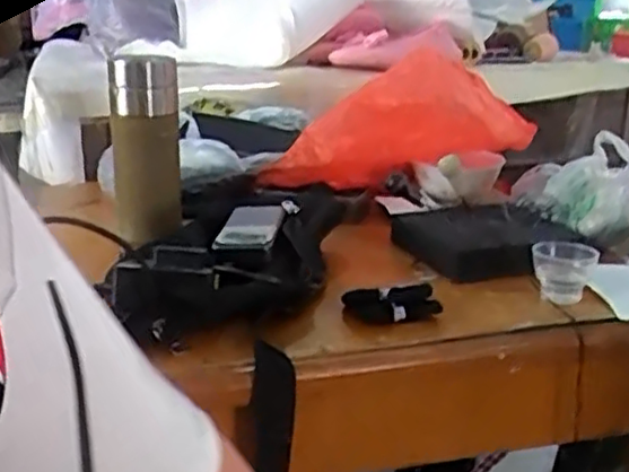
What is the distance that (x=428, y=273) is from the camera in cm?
71.9

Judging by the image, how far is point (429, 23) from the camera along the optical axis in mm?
1193

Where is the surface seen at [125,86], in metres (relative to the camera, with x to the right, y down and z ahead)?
(-0.192, -0.152, 0.783)

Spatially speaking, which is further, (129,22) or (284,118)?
(129,22)

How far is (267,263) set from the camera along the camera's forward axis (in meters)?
0.65

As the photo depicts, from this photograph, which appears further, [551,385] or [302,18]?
[302,18]

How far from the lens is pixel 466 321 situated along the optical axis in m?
0.61

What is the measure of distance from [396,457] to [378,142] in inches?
17.34

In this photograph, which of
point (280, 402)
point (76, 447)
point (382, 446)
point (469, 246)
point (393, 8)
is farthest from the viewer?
point (393, 8)

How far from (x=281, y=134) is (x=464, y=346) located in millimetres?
536

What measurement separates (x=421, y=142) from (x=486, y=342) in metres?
0.41

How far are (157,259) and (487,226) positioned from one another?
0.34 metres

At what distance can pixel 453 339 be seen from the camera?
0.60 m

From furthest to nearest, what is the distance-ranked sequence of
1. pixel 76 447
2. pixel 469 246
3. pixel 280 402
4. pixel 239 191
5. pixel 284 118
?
pixel 284 118, pixel 239 191, pixel 469 246, pixel 280 402, pixel 76 447

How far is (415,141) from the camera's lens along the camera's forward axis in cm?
95.0

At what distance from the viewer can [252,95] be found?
1.19 meters

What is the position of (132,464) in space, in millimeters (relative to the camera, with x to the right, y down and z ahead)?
(-65, 82, 277)

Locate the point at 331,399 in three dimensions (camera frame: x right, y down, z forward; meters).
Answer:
(0.014, 0.137, 0.638)

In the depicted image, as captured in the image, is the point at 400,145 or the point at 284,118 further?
the point at 284,118

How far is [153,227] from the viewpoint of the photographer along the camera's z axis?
2.623ft

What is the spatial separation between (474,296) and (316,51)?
716 millimetres

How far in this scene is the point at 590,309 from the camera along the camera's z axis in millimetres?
672

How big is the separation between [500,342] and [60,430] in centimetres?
40.1
